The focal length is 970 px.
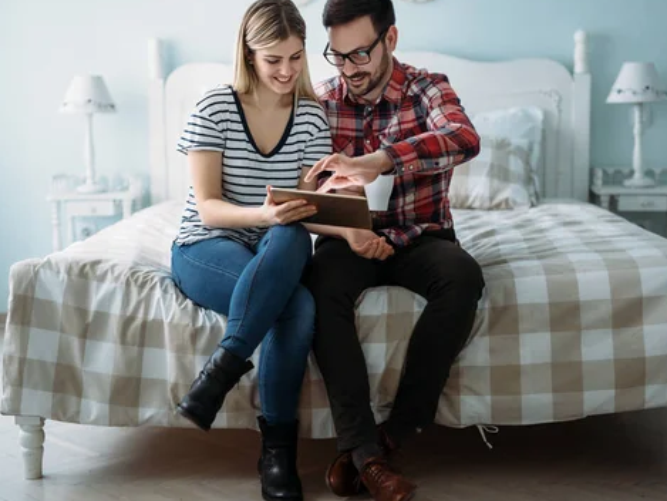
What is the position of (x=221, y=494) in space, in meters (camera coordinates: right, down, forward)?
(-0.26, 0.57, 2.27)

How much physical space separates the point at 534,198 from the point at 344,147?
1459 millimetres

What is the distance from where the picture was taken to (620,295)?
7.52 feet

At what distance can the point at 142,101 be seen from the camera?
4205mm

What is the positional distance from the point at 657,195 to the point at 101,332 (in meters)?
2.50

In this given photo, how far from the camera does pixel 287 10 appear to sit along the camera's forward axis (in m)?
2.26

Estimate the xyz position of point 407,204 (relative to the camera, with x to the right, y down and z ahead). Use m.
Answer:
(0.18, -0.11, 2.41)

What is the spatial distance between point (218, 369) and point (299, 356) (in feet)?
0.61

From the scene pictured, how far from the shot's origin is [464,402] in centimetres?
227

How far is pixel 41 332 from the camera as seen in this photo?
2.28 meters

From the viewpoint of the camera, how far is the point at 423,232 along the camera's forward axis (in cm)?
240

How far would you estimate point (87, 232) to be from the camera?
4.28 meters

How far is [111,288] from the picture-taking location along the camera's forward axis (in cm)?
230

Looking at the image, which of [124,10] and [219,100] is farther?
[124,10]

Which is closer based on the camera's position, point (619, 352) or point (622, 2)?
point (619, 352)

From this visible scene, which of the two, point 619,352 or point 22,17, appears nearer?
point 619,352

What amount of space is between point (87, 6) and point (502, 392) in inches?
108

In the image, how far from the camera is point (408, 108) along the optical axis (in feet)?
7.95

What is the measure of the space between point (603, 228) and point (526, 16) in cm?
147

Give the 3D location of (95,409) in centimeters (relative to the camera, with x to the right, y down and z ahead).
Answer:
(-56, 38, 229)

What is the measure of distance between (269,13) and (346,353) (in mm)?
801
